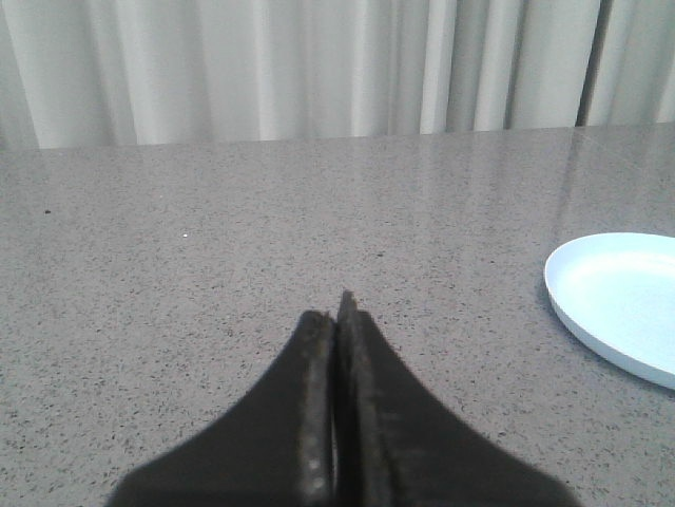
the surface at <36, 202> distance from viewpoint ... 574 mm.
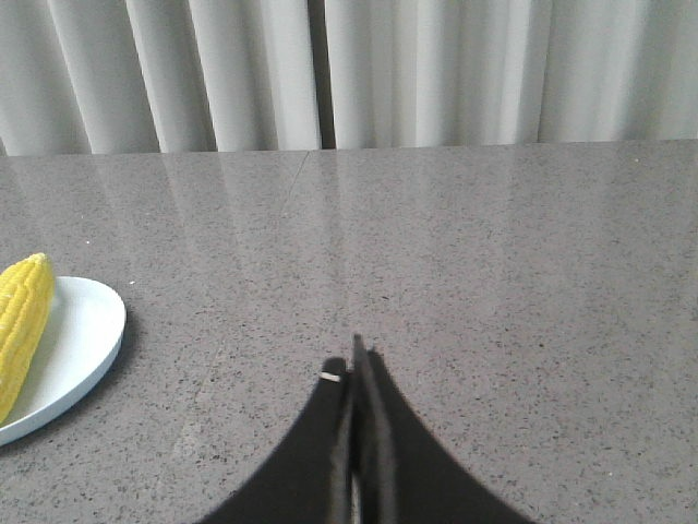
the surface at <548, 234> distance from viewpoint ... 524 mm.
